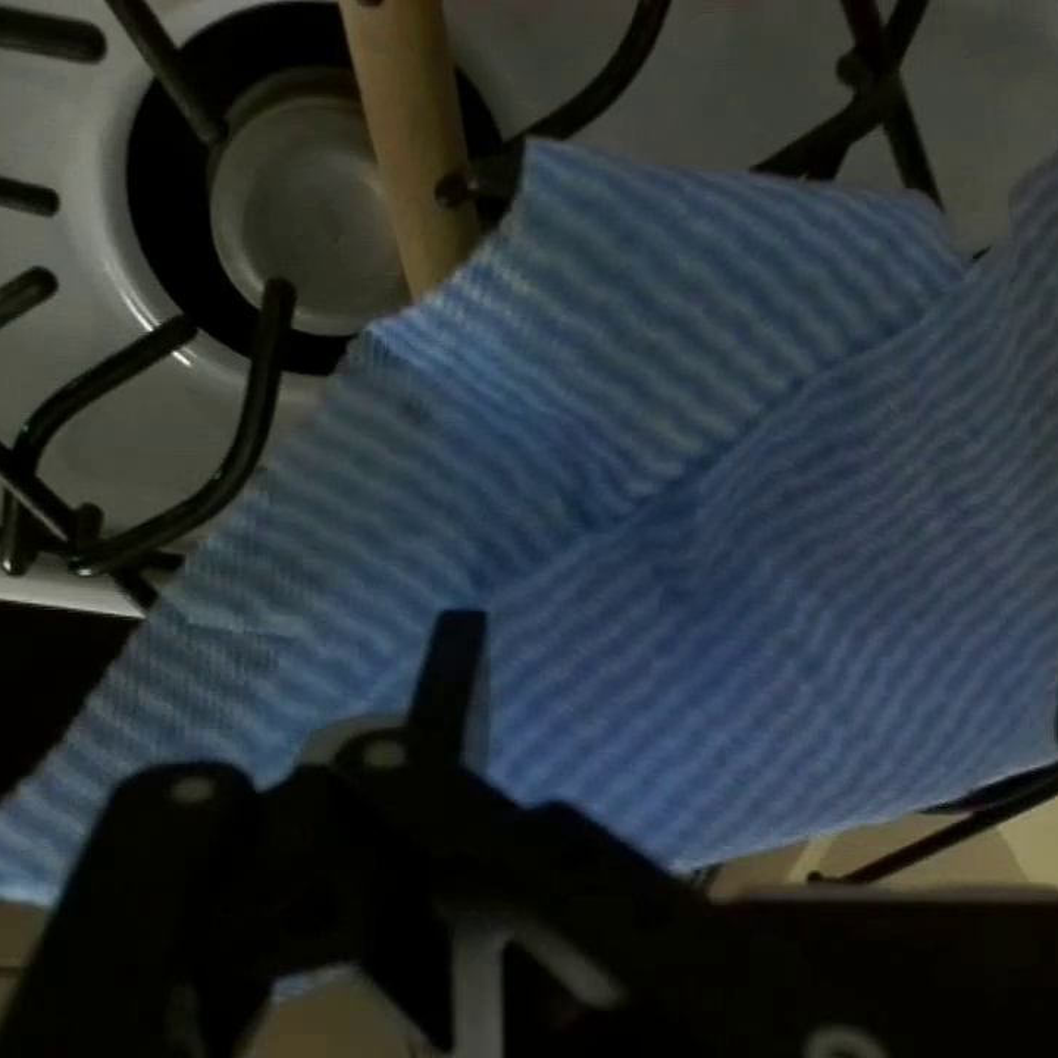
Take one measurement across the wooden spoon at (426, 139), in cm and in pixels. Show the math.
Real size ≈ 2.3 cm
Edges: (373, 151), (464, 131)
Size in the image = √((464 − 373)² + (151 − 131)²) = 93 px
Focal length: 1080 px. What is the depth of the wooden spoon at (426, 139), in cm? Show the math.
Distance = focal length × real size ÷ size in the image = 1080 × 2.3 ÷ 93 = 26.7 cm
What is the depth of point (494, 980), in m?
0.10
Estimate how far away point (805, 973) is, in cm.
7.6
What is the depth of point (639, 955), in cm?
8.0
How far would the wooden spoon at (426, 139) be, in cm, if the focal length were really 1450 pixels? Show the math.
Distance = focal length × real size ÷ size in the image = 1450 × 2.3 ÷ 93 = 35.9 cm
